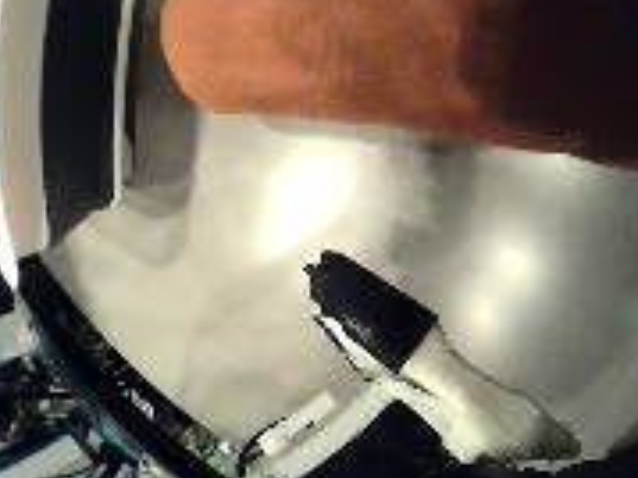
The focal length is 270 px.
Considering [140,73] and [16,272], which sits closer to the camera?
[16,272]

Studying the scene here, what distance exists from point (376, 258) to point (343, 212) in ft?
0.104

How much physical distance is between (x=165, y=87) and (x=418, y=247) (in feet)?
0.657

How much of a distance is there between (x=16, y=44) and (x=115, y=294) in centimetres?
29.2

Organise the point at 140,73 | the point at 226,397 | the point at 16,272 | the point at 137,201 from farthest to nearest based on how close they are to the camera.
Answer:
1. the point at 226,397
2. the point at 137,201
3. the point at 140,73
4. the point at 16,272

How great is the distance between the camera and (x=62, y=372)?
1.133 feet

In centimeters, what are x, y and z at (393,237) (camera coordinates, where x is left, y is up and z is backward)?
(-4.0, 0.0, -15.0)

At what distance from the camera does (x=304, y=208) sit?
0.158 metres

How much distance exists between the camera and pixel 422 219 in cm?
14.2

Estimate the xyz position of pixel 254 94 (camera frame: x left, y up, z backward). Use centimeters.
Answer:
(1.9, 4.6, -7.7)

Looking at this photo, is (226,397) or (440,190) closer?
(440,190)

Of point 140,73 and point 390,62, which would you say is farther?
point 140,73

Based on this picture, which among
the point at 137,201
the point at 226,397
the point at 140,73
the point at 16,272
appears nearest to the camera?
the point at 16,272

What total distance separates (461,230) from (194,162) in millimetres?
171

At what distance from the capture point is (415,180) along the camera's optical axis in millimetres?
136

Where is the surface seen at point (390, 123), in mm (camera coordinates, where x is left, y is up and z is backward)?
(-24, 35, -80)

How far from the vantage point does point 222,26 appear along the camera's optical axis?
0.191 feet

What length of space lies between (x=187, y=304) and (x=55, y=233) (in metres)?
0.128

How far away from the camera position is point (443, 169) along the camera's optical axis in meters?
0.131

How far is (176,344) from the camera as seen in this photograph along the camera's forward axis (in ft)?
0.815

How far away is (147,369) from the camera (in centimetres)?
29.5

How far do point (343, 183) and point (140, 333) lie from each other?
0.953ft

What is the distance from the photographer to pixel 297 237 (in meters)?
0.165
